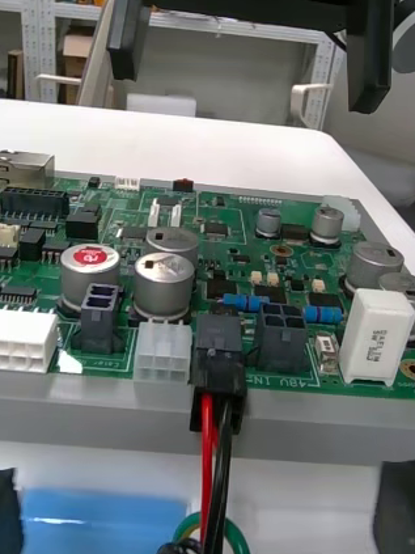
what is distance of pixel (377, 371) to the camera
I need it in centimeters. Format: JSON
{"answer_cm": 14}
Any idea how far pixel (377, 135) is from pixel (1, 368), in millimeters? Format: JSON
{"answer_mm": 1984}
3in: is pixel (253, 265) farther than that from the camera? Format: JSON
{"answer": true}
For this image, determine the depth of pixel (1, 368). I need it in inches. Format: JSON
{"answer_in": 5}
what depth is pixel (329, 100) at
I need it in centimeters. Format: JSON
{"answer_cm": 197}
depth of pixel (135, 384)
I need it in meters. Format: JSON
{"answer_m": 0.13}
